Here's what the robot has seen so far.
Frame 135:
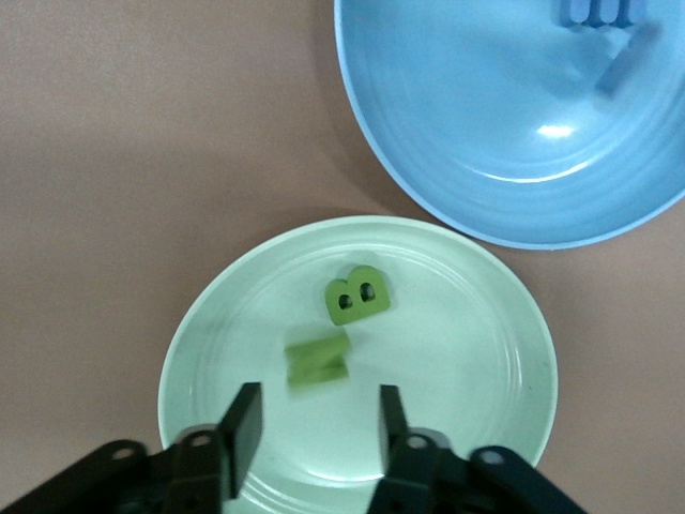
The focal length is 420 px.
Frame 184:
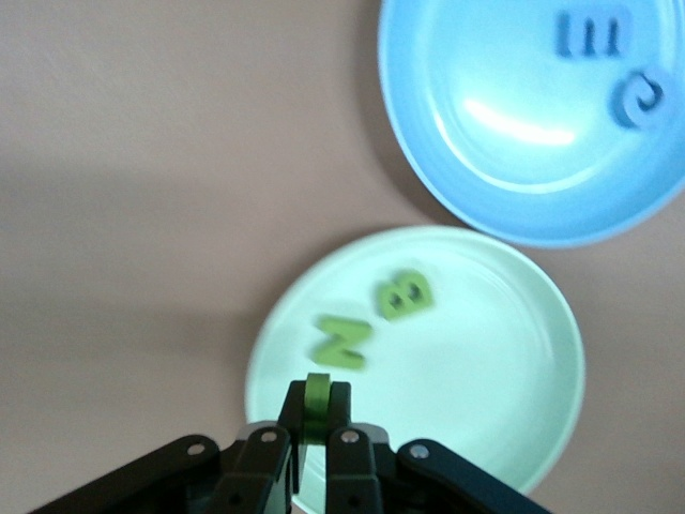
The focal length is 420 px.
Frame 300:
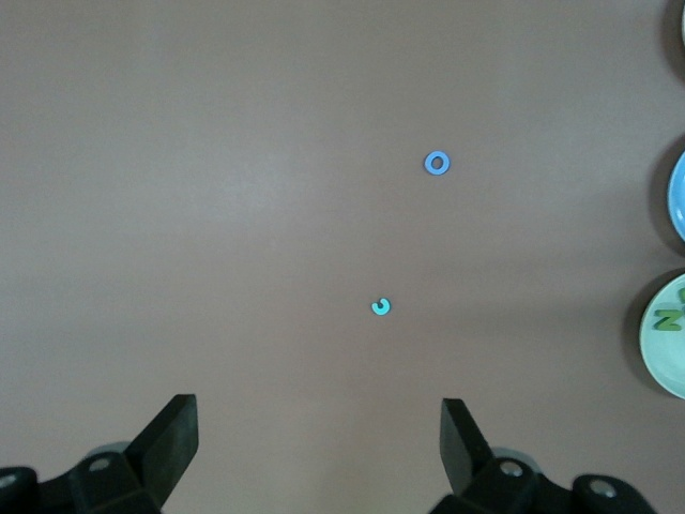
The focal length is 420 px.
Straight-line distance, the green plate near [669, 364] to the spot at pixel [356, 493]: 0.504 metres.
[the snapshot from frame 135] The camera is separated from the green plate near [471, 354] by 0.222 metres.
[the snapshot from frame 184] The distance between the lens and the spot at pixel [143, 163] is 0.219 metres.
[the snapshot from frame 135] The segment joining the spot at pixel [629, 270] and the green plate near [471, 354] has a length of 0.098 metres.
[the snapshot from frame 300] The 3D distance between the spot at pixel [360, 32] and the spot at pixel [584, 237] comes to 0.432 metres.
